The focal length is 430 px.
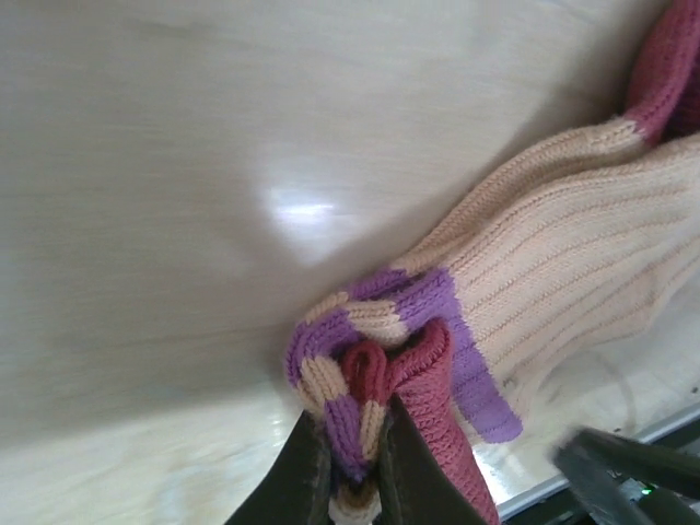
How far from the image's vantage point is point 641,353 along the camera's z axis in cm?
18.4

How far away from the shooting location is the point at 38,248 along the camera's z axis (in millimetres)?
60

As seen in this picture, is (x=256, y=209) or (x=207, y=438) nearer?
(x=256, y=209)

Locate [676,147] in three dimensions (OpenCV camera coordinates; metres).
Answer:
(0.075, -0.025, 0.095)

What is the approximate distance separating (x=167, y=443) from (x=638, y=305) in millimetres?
143

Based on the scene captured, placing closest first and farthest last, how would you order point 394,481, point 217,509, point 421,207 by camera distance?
point 394,481 → point 421,207 → point 217,509

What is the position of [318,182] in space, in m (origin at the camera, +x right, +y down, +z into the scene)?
(-0.005, -0.013, 0.074)

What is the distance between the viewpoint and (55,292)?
0.212 ft

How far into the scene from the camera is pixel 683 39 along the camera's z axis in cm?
8.5

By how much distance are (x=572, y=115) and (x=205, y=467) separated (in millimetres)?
116

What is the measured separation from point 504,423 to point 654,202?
76 millimetres

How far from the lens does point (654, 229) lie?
111mm

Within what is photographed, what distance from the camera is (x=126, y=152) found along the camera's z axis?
0.059m

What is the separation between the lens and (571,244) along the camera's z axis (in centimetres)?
10.1

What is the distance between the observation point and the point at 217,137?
2.48 inches

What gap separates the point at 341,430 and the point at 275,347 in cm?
2.4

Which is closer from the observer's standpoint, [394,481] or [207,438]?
[394,481]
